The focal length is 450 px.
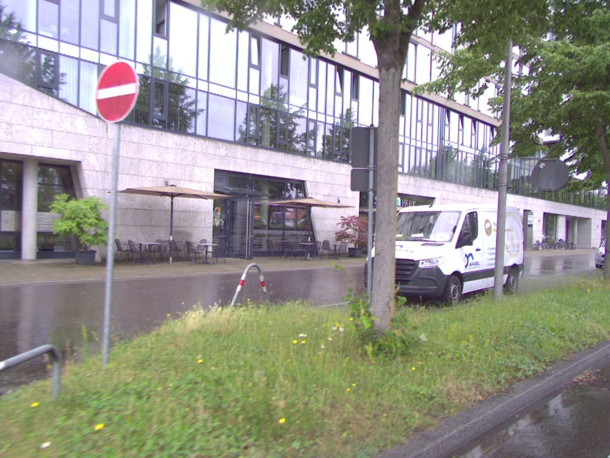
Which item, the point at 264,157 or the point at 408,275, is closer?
the point at 408,275

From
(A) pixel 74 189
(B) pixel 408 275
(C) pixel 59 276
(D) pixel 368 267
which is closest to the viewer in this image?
(B) pixel 408 275

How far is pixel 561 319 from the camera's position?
7078 millimetres

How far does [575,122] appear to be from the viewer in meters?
13.3

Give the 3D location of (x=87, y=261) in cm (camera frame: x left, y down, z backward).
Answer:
(715, 104, -1406)

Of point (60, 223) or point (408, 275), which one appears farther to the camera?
point (60, 223)

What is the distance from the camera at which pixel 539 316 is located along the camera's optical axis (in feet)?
22.5

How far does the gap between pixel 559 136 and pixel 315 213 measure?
11844 mm

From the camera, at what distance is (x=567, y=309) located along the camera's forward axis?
8.17m

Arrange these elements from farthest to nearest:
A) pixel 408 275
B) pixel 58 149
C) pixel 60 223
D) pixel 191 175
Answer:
pixel 191 175 > pixel 58 149 > pixel 60 223 > pixel 408 275

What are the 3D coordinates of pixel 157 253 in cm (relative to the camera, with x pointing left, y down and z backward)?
(576, 92, -1695)

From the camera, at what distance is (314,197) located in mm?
20800

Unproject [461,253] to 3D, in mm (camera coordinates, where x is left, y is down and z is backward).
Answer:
(-3376, 512, -10032)

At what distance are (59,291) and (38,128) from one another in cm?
724

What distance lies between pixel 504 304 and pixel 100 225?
12.0m

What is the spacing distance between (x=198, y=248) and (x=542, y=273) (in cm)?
1431

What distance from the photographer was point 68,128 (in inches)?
572

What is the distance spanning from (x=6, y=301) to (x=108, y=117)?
5739 millimetres

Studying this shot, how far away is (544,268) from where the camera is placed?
21.8m

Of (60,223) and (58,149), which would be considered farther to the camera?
(58,149)

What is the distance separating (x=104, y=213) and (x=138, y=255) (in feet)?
6.41

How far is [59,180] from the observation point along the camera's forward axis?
55.7 ft

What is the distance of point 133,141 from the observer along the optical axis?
16211 mm
